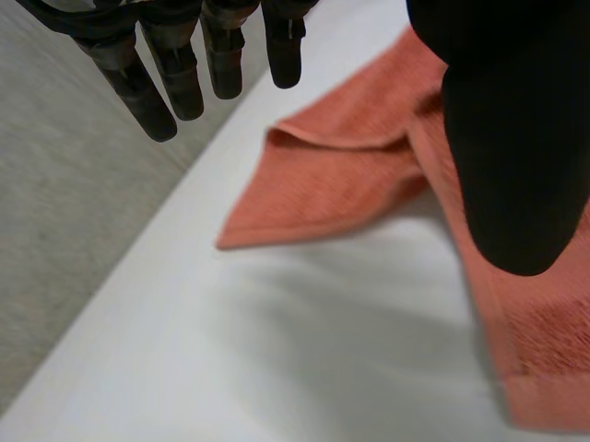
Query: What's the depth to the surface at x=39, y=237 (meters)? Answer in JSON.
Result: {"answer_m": 0.472}
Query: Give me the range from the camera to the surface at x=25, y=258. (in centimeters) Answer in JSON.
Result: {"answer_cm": 46.3}
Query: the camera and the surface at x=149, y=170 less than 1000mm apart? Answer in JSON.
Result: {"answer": true}
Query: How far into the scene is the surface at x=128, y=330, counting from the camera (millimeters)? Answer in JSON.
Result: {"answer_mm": 389}
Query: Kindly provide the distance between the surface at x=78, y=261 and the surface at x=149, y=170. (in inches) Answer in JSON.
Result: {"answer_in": 6.6}
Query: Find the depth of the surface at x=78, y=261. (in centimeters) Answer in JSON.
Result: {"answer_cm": 50.4}
